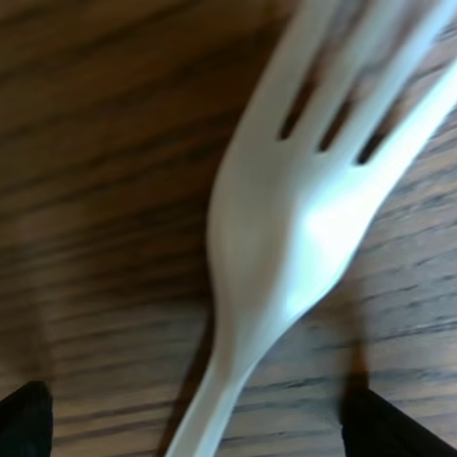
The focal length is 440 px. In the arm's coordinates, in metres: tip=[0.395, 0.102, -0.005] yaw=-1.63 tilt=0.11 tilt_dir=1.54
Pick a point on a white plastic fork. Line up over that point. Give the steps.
White plastic fork: pixel (298, 197)
Where the gripper would land: (196, 402)
Gap right in the image ≈ 0.016 m
Gap up in the image ≈ 0.049 m
Image right, in the arm's axes = (cos(yaw), sin(yaw)) = (cos(-1.63), sin(-1.63)) = (-0.059, -0.998)
Image up, in the arm's axes = (-sin(yaw), cos(yaw)) = (0.998, -0.059)
Move = gap right * image right + gap up * image up = 0.016 * (-0.059, -0.998) + 0.049 * (0.998, -0.059) = (0.048, -0.019) m
Goal = tip + move = (0.395, 0.102) + (0.048, -0.019) = (0.443, 0.083) m
Distance to move = sqrt(0.048^2 + (-0.019)^2) = 0.052 m
Lined up before moving (within 0.02 m)? 0.052 >= 0.02, so no
